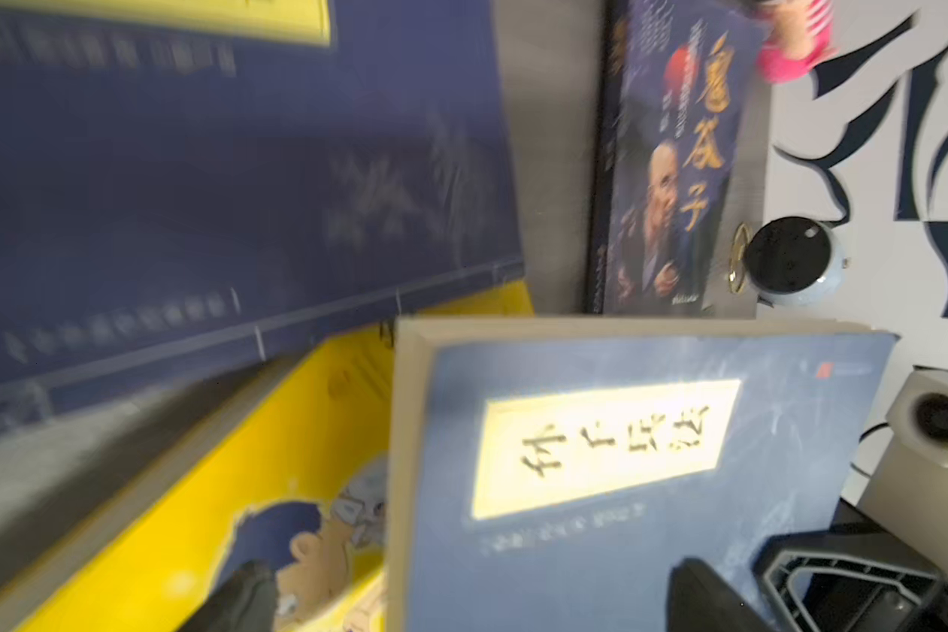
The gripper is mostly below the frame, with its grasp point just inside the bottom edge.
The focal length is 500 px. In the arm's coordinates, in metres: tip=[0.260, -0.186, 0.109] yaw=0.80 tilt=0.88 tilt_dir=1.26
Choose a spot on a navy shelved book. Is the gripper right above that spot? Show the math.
Navy shelved book: at (166, 83)
Spot straight below the gripper: (255, 461)
Gap right in the picture: about -0.018 m
Gap up in the picture: about 0.097 m
Picture right, in the arm's axes = (cos(yaw), sin(yaw)) = (cos(0.80), sin(0.80)) = (0.697, 0.717)
Picture up, in the arm's axes = (-sin(yaw), cos(yaw)) = (-0.717, 0.697)
Move = gap right * picture right + gap up * picture up = -0.018 * (0.697, 0.717) + 0.097 * (-0.717, 0.697) = (-0.082, 0.055) m
Target = tip + move = (0.260, -0.186) + (-0.082, 0.055) = (0.178, -0.131) m
Length of the move = sqrt((-0.082)^2 + 0.055^2) = 0.099 m
Lined up (within 0.02 m)? 0.099 >= 0.02, so no
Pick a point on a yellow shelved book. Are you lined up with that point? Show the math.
Yellow shelved book: at (266, 487)
Spot straight below the gripper: (255, 461)
Gap right in the picture: about 0.004 m
Gap up in the picture: about -0.009 m
Picture right, in the arm's axes = (cos(yaw), sin(yaw)) = (cos(0.80), sin(0.80)) = (0.697, 0.717)
Picture up, in the arm's axes = (-sin(yaw), cos(yaw)) = (-0.717, 0.697)
Move = gap right * picture right + gap up * picture up = 0.004 * (0.697, 0.717) + (-0.009) * (-0.717, 0.697) = (0.009, -0.003) m
Target = tip + move = (0.260, -0.186) + (0.009, -0.003) = (0.269, -0.189) m
Length of the move = sqrt(0.009^2 + (-0.003)^2) = 0.009 m
Lined up (within 0.02 m)? 0.009 < 0.02, so yes
